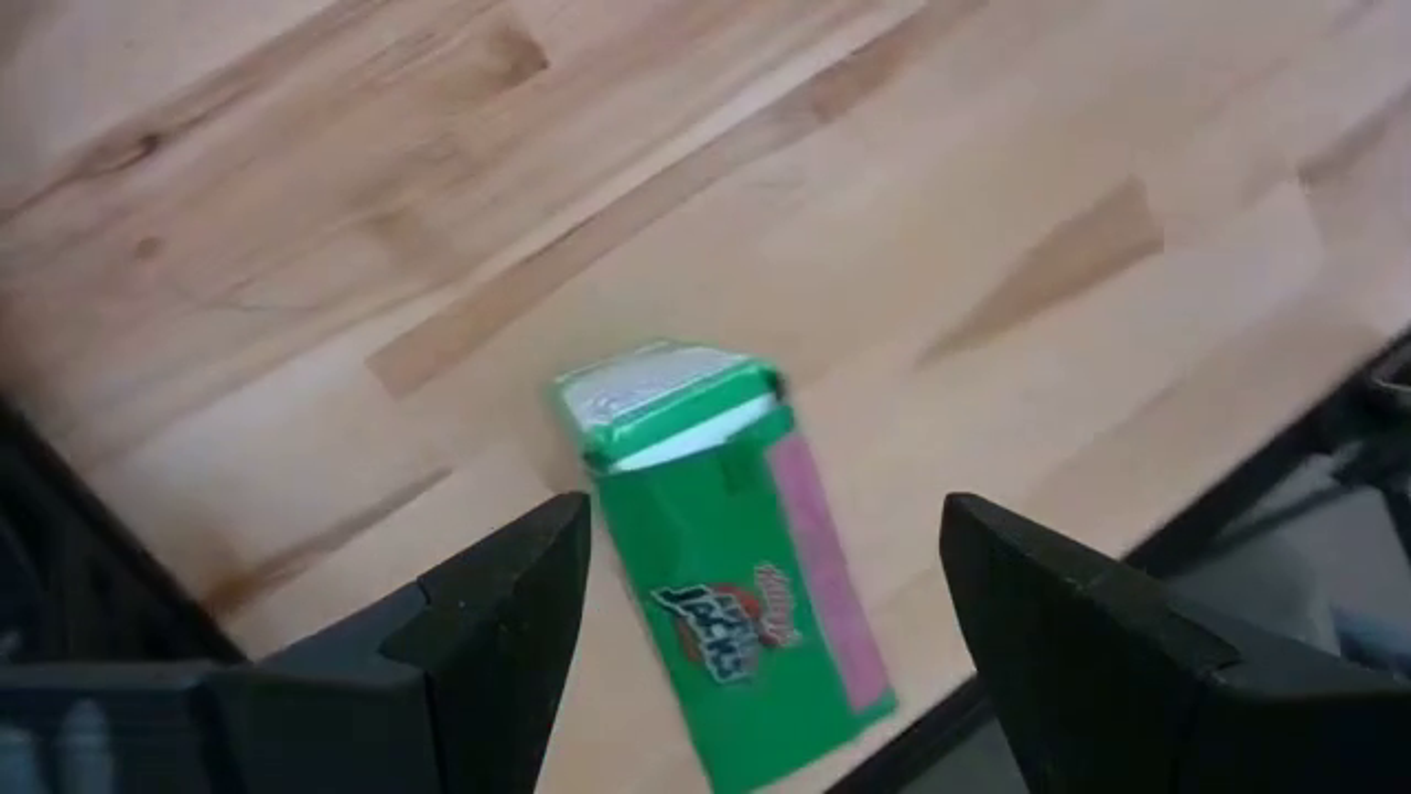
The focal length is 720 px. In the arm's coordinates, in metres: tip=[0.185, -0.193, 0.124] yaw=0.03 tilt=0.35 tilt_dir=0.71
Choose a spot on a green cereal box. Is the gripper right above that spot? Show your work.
Green cereal box: pixel (717, 578)
Spot straight below the gripper: (738, 497)
Error right in the image ≈ -0.004 m
Error up in the image ≈ -0.015 m
Image right, in the arm's axes = (cos(yaw), sin(yaw)) = (cos(0.03), sin(0.03)) = (1.000, 0.030)
Image up, in the arm's axes = (-sin(yaw), cos(yaw)) = (-0.030, 1.000)
Move = error right × image right + error up × image up = -0.004 × (1.000, 0.030) + (-0.015) × (-0.030, 1.000) = (-0.004, -0.015) m
Goal = tip + move = (0.185, -0.193) + (-0.004, -0.015) = (0.181, -0.208) m
Distance to move = √((-0.004)² + (-0.015)²) = 0.016 m
Lined up (within 0.02 m)? 0.016 < 0.02, so yes
